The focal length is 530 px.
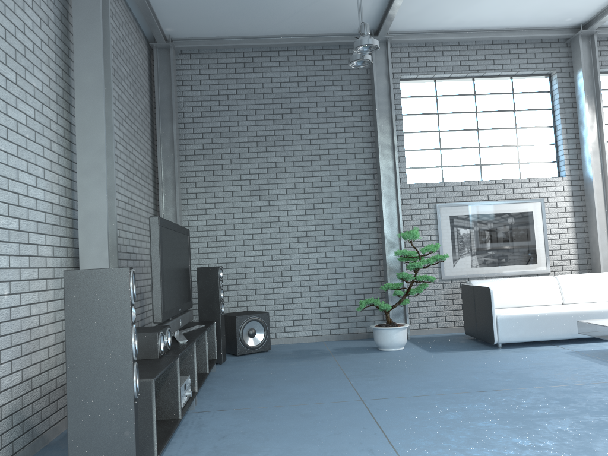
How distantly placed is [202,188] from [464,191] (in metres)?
3.48

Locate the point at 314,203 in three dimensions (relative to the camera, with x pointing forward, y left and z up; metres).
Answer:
(6.96, -0.14, 0.32)

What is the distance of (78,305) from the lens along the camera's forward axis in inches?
79.5

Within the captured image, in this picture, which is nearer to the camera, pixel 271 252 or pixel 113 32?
pixel 113 32

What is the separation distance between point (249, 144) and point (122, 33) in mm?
2078

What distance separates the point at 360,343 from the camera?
6500mm

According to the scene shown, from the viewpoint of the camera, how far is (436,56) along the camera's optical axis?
7203 mm

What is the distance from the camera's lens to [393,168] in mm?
6836

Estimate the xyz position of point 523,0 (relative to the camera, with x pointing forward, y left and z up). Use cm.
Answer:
(629, -263, 271)

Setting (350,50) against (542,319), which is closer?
(542,319)

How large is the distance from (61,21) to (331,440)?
3.45 m

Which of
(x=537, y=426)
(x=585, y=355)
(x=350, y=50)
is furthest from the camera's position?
(x=350, y=50)

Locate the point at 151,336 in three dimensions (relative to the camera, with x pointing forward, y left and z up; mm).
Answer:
(3190, 926, -660)

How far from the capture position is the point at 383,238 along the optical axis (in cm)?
673

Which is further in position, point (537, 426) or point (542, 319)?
point (542, 319)

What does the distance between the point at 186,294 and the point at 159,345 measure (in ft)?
4.97

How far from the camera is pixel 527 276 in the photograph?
642 centimetres

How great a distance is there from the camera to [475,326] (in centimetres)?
607

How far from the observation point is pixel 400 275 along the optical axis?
574 cm

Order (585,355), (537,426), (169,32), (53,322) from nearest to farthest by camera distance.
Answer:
(537,426) < (53,322) < (585,355) < (169,32)

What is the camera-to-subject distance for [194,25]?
6454 millimetres

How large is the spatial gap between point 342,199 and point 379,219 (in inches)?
22.0

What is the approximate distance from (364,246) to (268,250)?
1.27 meters
